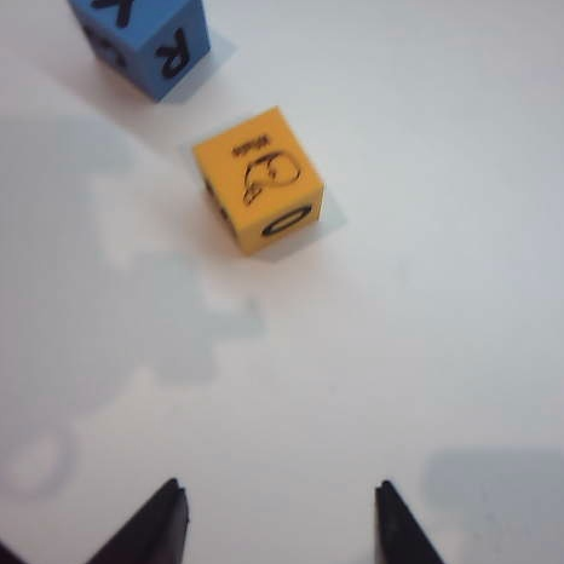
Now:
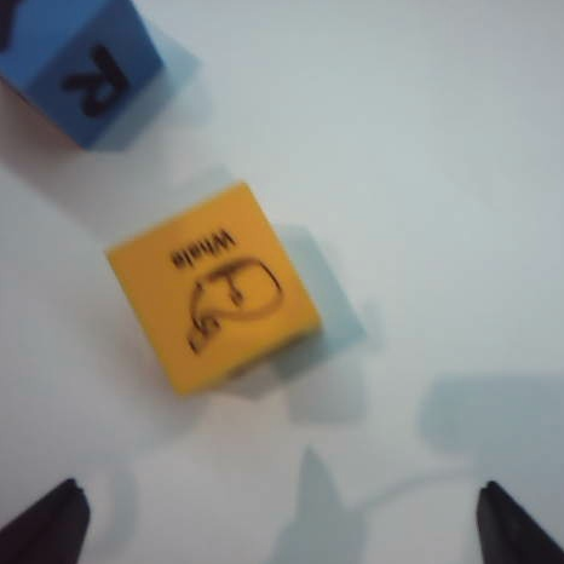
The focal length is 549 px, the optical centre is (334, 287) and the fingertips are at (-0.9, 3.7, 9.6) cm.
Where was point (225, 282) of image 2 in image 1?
[265, 165]
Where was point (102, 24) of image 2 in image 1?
[184, 14]
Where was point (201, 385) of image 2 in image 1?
[250, 226]
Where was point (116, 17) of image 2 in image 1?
[192, 11]
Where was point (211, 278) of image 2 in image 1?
[257, 163]
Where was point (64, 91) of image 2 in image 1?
[155, 58]
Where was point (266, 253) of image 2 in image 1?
[290, 148]
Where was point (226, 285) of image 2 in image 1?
[266, 166]
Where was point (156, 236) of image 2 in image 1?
[223, 137]
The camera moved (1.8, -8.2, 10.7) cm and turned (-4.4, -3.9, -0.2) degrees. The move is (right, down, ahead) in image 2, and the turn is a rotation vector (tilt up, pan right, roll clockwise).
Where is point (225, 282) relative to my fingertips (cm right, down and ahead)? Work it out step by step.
Match in image 1: (265, 165)
Lens distortion: small
Corrected for the turn = (265, 165) rotated by (4.4, 3.9, 0.2) degrees = (302, 121)
Disparity in y = 121 - 282 = -161 px
Pixels from centre = 121 - 287 = -166 px
Depth = (focal length * move down - pixels from centre * move ahead) / disparity = (549 * (-8.2) - (-166) * 10.7) / (-161) = (-4501.8 - (-1776.2)) / (-161) = -2725.6 / (-161) = 16.9 cm
Right of the camera = (x - centre x) * depth / focal length = (225 - 334) * 16.9 / 549 = -3.4 cm
Down from the camera = (y - centre y) * depth / focal length = (282 - 287) * 16.9 / 549 = -0.2 cm
From the fingertips = (right, down, depth) - fingertips = (-3.4, -0.2, 16.9) - (-0.9, 3.7, 9.6) = (-2.5, -3.9, 7.3) cm
Would closing now pinch that exact spot? no
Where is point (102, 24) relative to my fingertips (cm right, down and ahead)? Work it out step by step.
Match in image 1: (184, 14)
Lens distortion: small
Corrected for the turn = (184, 14) rotated by (4.4, 3.9, 0.2) degrees = (219, -36)
Disparity in x = 219 - 102 = 117 px
Pixels from centre = 219 - 334 = -115 px
Depth = (focal length * move right - pixels from centre * move ahead) / disparity = (549 * 1.8 - (-115) * 10.7) / 117 = (988.2 - (-1230.5)) / 117 = 2218.7 / 117 = 19.0 cm
Right of the camera = (x - centre x) * depth / focal length = (102 - 334) * 19.0 / 549 = -8.0 cm
Down from the camera = (y - centre y) * depth / focal length = (24 - 287) * 19.0 / 549 = -9.1 cm
From the fingertips = (right, down, depth) - fingertips = (-8.0, -9.1, 19.0) - (-0.9, 3.7, 9.6) = (-7.1, -12.8, 9.4) cm
Would closing now pinch that exact spot? no
